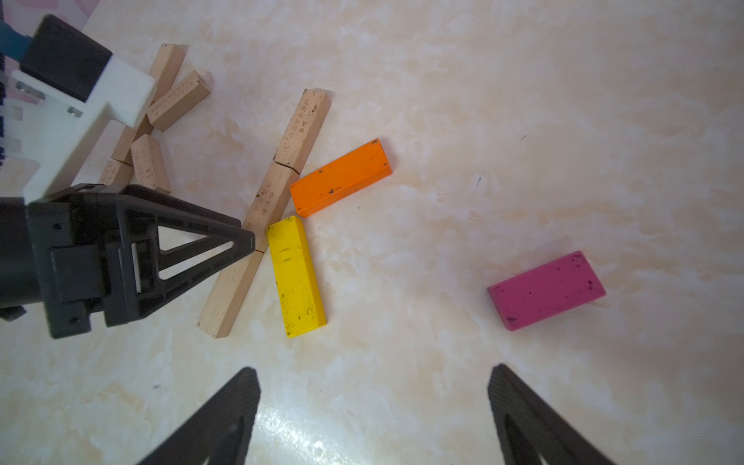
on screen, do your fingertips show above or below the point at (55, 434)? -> In the 2D image, the fingertips are above the point at (55, 434).
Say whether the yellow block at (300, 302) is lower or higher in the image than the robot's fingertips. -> The yellow block at (300, 302) is higher in the image.
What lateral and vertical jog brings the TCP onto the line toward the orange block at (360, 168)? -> The move is 0.009 metres left and 0.034 metres up.
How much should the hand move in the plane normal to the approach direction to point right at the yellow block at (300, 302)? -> In the gripper's frame, pointing the fingers straight at the yellow block at (300, 302) calls for a shift of 0.055 metres left and 0.050 metres down.
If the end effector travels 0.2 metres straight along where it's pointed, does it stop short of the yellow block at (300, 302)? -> No.
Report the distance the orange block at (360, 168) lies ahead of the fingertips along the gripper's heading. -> 0.159 metres or so.
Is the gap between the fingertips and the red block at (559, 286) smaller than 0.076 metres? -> No.
